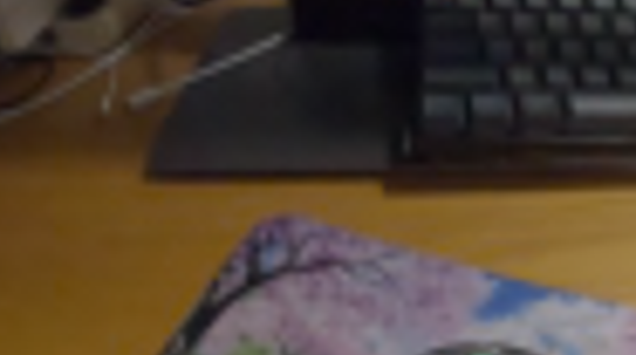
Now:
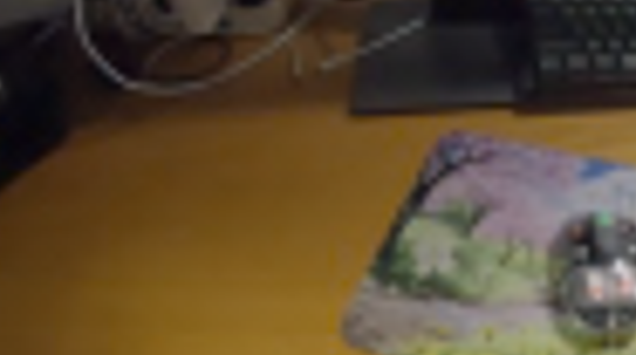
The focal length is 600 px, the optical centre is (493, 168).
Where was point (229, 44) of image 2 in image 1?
[51, 65]
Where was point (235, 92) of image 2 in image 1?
[32, 131]
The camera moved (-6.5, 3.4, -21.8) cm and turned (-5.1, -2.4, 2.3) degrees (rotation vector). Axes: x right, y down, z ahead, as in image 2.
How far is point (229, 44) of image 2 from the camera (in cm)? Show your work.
Match in image 1: (51, 65)
Lens distortion: too large to triangulate
Depth ≈ 63.2 cm
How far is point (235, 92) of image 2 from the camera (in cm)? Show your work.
Match in image 1: (32, 131)
Lens distortion: too large to triangulate
Depth ≈ 57.4 cm
